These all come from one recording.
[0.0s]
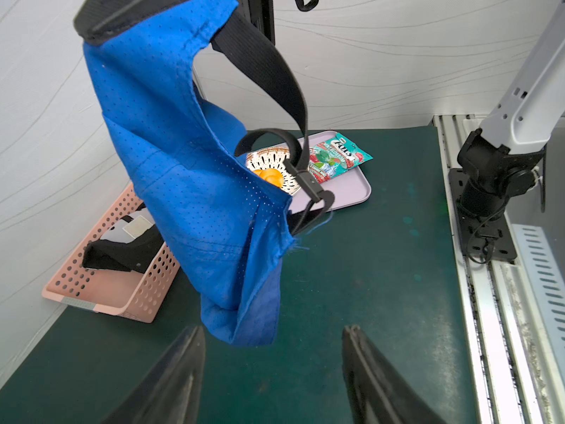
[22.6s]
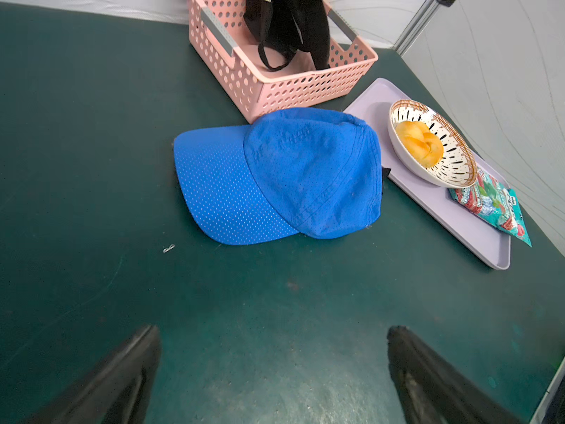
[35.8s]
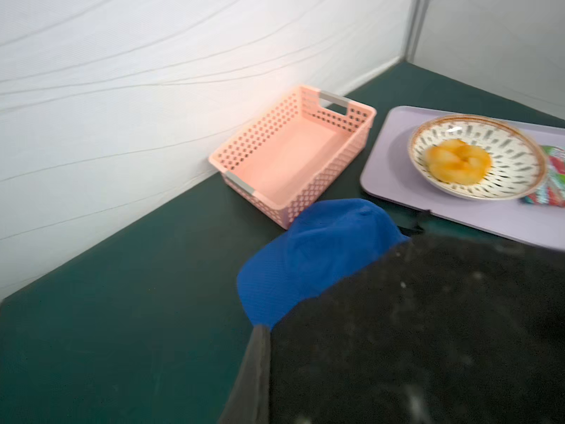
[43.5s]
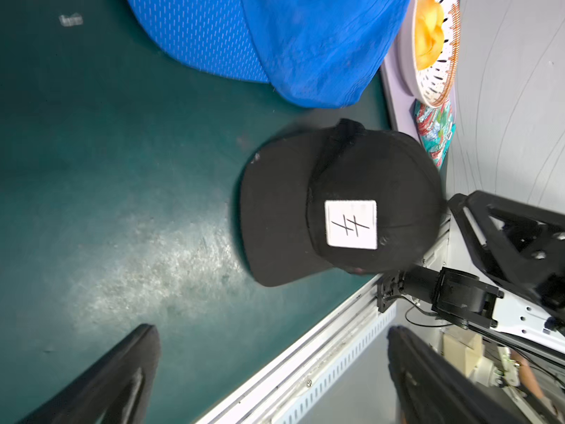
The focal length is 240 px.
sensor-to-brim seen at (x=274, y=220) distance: 26 centimeters
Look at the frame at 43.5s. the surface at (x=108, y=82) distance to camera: 16 centimeters
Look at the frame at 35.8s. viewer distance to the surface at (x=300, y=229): 39 centimeters
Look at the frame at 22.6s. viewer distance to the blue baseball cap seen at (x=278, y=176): 27 centimeters
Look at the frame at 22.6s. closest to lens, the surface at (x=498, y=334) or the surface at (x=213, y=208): the surface at (x=213, y=208)
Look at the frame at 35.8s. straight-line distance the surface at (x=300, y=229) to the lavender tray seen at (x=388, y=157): 26 centimeters
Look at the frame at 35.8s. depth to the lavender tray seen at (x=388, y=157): 50 centimeters
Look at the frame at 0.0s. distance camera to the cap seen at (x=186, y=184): 14 centimeters
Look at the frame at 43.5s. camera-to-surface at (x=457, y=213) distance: 24 centimeters
